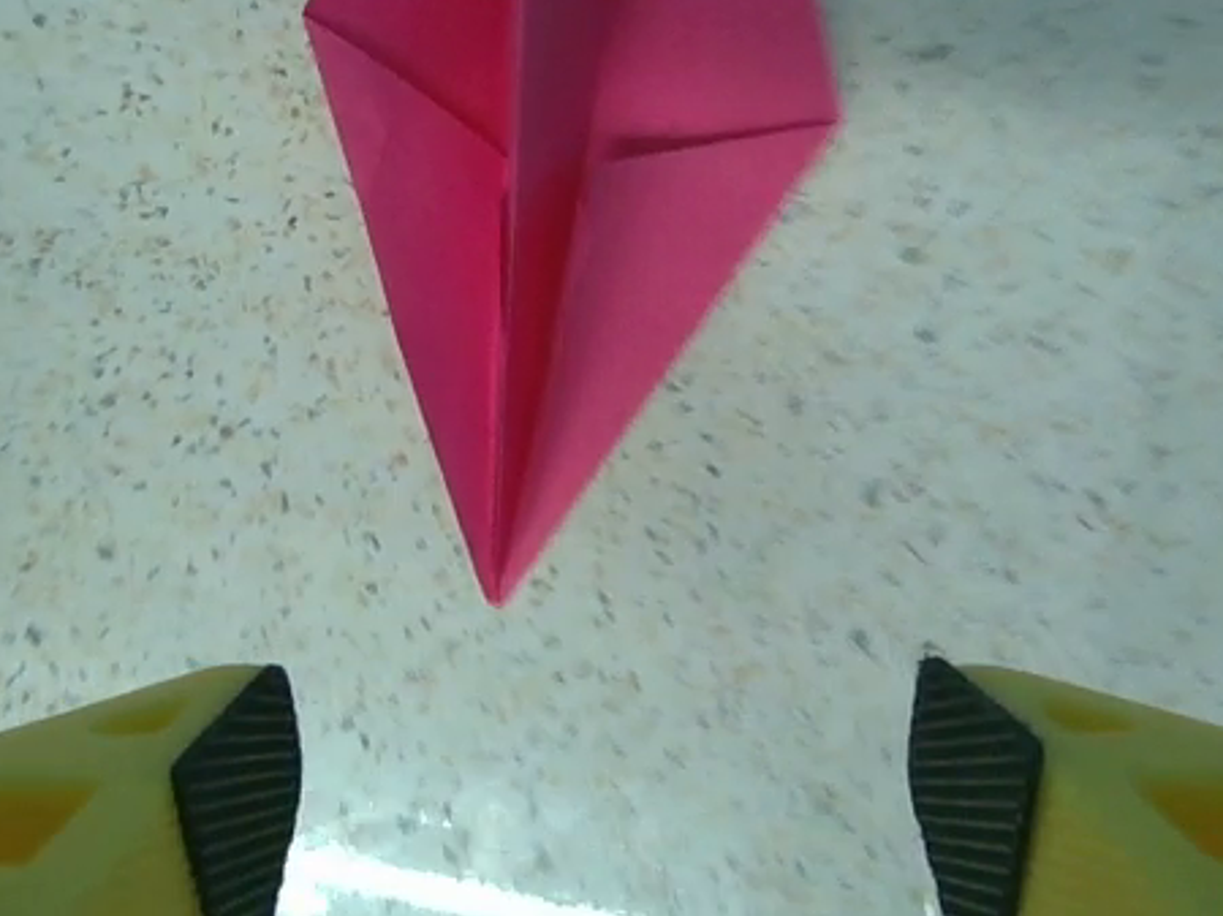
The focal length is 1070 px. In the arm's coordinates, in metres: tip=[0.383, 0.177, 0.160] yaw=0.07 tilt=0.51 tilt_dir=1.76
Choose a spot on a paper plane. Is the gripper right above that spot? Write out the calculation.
Paper plane: at (566, 20)
Spot straight below the gripper: (646, 510)
Gap right in the image: about -0.014 m
Gap up in the image: about 0.102 m
Image right, in the arm's axes = (cos(yaw), sin(yaw)) = (cos(0.07), sin(0.07)) = (0.998, 0.070)
Image up, in the arm's axes = (-sin(yaw), cos(yaw)) = (-0.070, 0.998)
Move = gap right * image right + gap up * image up = -0.014 * (0.998, 0.070) + 0.102 * (-0.070, 0.998) = (-0.021, 0.101) m
New position = tip + move = (0.383, 0.177) + (-0.021, 0.101) = (0.362, 0.278) m
Length of the move = sqrt((-0.021)^2 + 0.101^2) = 0.103 m
Lined up (within 0.02 m)? 0.103 >= 0.02, so no
